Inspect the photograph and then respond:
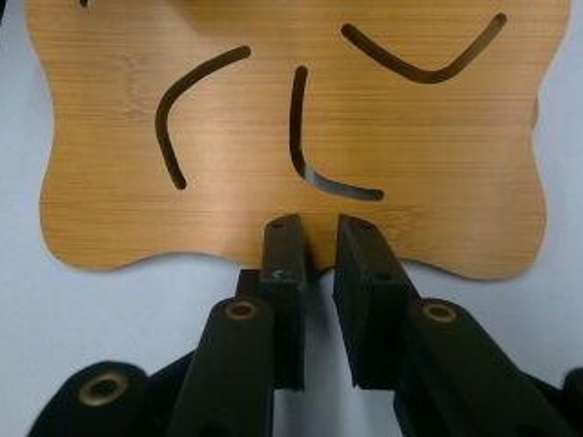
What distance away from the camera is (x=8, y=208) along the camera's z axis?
120 millimetres

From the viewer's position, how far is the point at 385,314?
69 mm

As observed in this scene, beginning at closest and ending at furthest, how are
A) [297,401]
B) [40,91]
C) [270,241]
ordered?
[270,241] → [297,401] → [40,91]

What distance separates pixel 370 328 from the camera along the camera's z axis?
0.228ft

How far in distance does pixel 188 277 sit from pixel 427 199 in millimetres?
71

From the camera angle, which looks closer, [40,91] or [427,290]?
[427,290]

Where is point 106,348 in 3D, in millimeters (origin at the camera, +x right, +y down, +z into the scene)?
(-51, 36, 108)

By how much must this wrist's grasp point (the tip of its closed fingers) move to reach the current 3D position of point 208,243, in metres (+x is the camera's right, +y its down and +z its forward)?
(-0.029, 0.000, 0.000)

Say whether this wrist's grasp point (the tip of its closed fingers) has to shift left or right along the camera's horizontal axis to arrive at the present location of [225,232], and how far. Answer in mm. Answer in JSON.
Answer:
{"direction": "left", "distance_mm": 23}

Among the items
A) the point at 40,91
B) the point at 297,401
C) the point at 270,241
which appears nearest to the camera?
the point at 270,241

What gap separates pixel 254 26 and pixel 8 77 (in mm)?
96

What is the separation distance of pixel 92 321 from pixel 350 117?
9.0 cm

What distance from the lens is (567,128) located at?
127mm

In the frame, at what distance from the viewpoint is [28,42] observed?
0.137 meters

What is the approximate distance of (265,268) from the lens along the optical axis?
0.074m

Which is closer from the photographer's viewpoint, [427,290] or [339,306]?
[339,306]

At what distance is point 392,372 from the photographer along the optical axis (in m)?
0.071

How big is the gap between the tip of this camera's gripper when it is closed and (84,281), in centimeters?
6.7

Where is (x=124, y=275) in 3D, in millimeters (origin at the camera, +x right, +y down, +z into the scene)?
(-49, 17, 114)

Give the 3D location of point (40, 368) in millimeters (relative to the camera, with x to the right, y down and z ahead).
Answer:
(-69, 42, 107)

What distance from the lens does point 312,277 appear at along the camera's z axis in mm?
95

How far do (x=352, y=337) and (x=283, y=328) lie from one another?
0.014 meters

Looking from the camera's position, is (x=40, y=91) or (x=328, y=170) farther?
(x=40, y=91)

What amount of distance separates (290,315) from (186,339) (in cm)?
5.1

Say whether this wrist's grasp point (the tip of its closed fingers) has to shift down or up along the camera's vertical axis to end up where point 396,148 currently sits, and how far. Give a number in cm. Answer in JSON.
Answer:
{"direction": "up", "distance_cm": 2.4}

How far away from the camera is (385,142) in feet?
0.322

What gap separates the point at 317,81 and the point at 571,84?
3.65 inches
